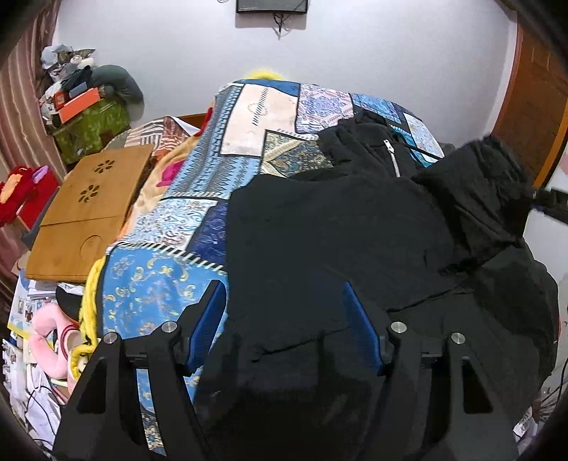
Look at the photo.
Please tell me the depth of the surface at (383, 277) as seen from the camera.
215 mm
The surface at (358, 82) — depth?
1127 mm
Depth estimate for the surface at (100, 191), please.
411 mm
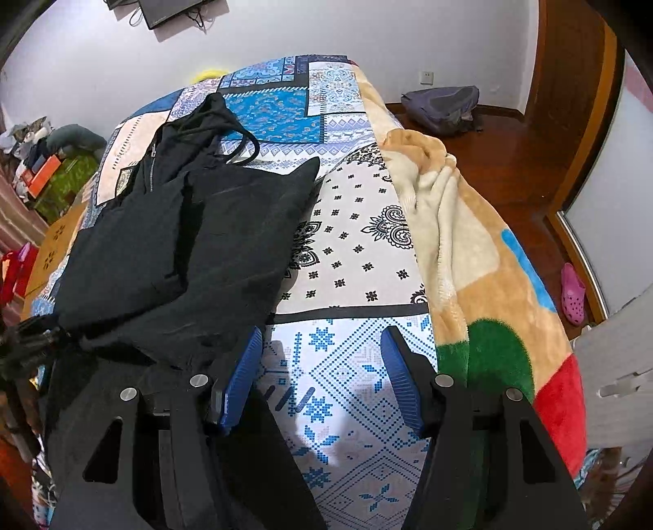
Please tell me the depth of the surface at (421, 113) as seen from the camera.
1013 mm
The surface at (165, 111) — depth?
499 mm
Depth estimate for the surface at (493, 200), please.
843 mm
